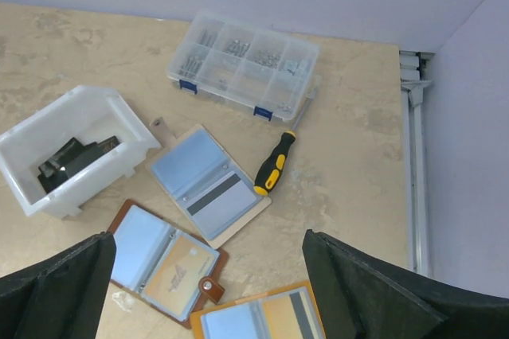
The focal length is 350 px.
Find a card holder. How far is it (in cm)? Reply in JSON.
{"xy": [164, 259], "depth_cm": 44.4}
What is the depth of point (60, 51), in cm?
58.4
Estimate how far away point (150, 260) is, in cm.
44.3
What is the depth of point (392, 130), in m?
0.516
